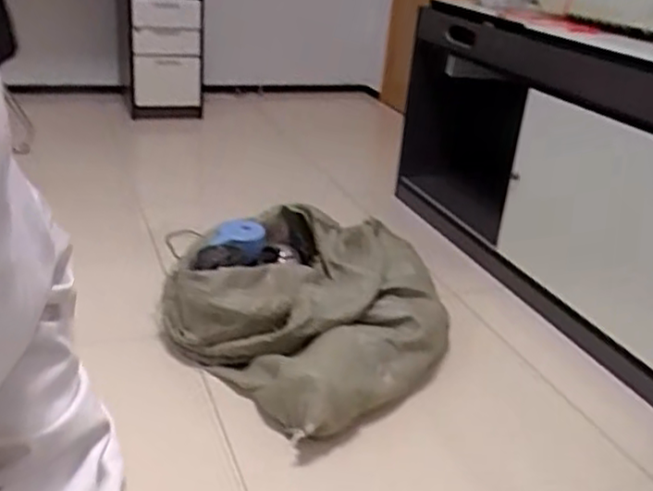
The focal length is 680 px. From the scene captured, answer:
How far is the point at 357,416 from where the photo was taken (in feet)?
4.26

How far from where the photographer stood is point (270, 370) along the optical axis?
1.38 m

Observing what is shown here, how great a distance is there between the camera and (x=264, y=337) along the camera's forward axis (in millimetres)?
1424

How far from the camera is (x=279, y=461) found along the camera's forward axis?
128.1 centimetres

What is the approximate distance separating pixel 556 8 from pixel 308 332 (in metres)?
1.15

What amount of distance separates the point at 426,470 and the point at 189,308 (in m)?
0.58

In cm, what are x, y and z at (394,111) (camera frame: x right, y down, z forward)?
(29.2, -57.5, 291.7)

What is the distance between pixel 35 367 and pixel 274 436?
1077 millimetres

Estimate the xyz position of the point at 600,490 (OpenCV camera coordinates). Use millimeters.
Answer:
(520, 464, 1285)

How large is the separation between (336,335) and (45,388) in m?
1.11

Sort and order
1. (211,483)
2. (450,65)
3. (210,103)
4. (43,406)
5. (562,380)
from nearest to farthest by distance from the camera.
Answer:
(43,406)
(211,483)
(562,380)
(450,65)
(210,103)

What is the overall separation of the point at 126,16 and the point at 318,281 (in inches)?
64.13

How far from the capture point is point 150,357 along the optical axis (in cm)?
152.5

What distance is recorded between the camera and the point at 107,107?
2.55 m

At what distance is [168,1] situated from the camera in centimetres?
241.9

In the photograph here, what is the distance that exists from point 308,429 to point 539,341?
750 millimetres

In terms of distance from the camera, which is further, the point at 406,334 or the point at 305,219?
the point at 305,219

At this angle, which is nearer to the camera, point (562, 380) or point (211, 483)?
point (211, 483)

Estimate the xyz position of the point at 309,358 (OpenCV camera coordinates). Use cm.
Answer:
(-3.4, 22.5, 134.4)

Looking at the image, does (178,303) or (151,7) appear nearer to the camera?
(178,303)

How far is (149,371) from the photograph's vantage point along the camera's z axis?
1.50 meters

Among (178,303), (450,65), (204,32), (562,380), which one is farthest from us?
(204,32)

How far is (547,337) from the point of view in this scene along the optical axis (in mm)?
1731
